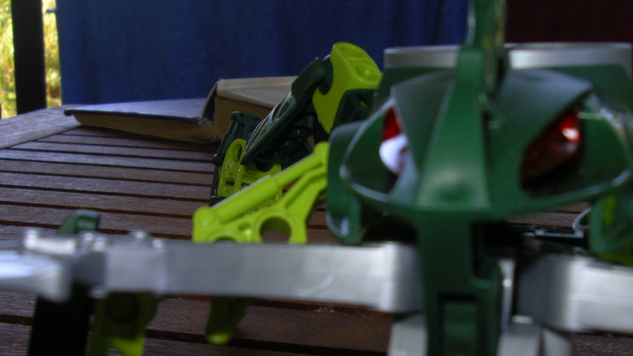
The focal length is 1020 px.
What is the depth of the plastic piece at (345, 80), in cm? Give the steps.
Edge pixels: (315, 111), (372, 58)
True span ~ 2.0 cm
Span in pixels = sqrt((372 - 315)**2 + (111 - 58)**2) = 78 px
Depth = focal length * true span / span in pixels = 1020 * 2.0 / 78 = 26.2 cm
